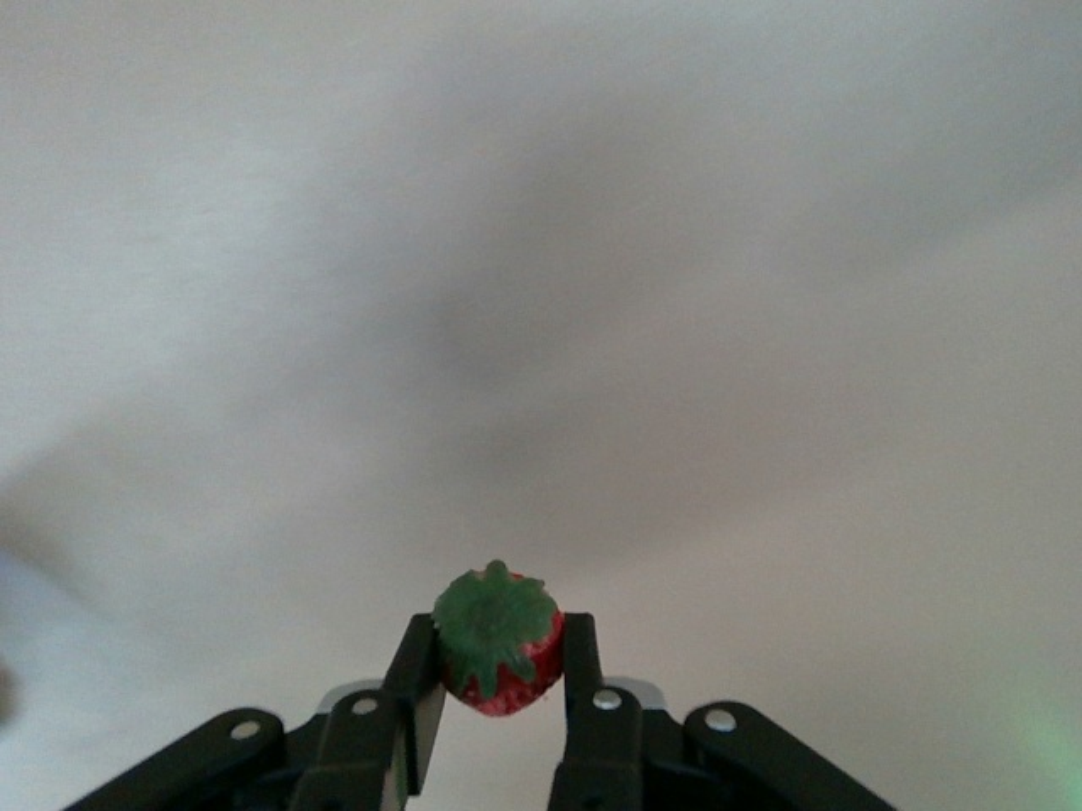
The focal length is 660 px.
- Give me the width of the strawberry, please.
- 2.9 cm
